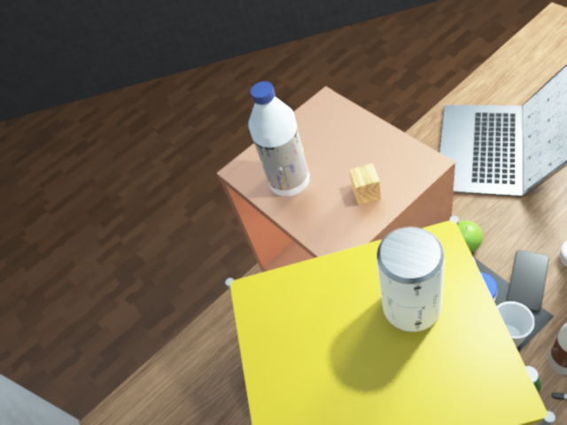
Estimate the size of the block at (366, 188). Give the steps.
Actual size: about 5.3 cm
Edges: (360, 166), (370, 201)
Size in the image = sqrt((370 - 360)^2 + (201 - 166)^2) = 36 px
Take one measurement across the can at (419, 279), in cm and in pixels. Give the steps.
Actual size: about 6.2 cm
Edges: (379, 279), (442, 279)
Size in the image = 442 - 379 = 63 px
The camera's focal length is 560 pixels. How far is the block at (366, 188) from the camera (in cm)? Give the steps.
Depth = focal length * actual size / size in the image = 560 * 5.3 / 36 = 82.4 cm
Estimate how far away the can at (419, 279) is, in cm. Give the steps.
Depth = focal length * actual size / size in the image = 560 * 6.2 / 63 = 55.1 cm
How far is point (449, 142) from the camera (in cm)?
161.8
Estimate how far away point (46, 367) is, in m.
2.455
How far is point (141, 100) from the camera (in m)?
3.390
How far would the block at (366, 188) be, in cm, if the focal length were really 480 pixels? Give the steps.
Depth = focal length * actual size / size in the image = 480 * 5.3 / 36 = 70.7 cm
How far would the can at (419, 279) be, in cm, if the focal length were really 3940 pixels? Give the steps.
Depth = focal length * actual size / size in the image = 3940 * 6.2 / 63 = 387.7 cm
